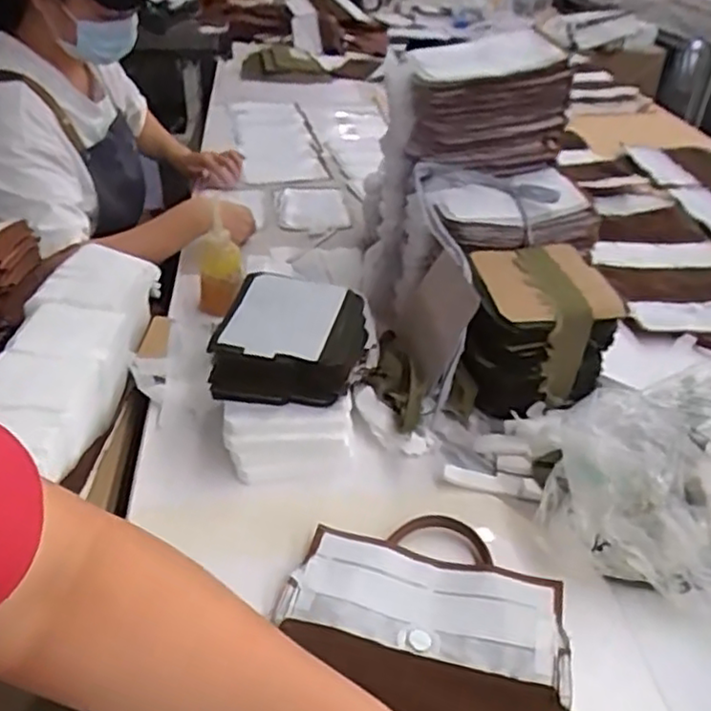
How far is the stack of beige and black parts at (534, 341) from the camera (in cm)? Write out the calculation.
Opposite edges: (523, 248), (523, 415)
Physical size ≈ 19.3 cm
Size in the image = 415 − 248 = 167 px
Focal length ≈ 680 px
Distance from the camera = focal length × physical size ÷ size in the image = 680 × 19.3 ÷ 167 = 78.6 cm
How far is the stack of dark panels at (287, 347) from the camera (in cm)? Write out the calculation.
Opposite edges: (209, 340), (368, 339)
Physical size ≈ 17.6 cm
Size in the image = √((368 − 209)² + (340 − 339)²) = 159 px
Distance from the camera = focal length × physical size ÷ size in the image = 680 × 17.6 ÷ 159 = 75.3 cm
